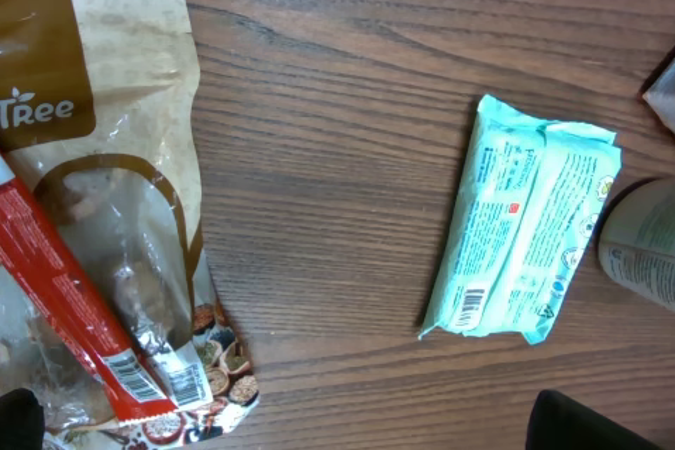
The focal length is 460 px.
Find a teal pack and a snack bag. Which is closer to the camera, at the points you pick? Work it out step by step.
Teal pack: at (524, 217), depth ≈ 22.9 cm
Snack bag: at (107, 140), depth ≈ 18.0 cm
Comparison: 18.0 < 22.9
Closer to the camera: snack bag
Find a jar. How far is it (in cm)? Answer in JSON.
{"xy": [671, 246], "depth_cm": 22.5}
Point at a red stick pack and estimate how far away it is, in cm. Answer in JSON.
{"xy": [37, 281], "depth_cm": 18.3}
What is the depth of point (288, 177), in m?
0.23
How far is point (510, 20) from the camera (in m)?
0.21
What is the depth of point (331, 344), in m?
0.27
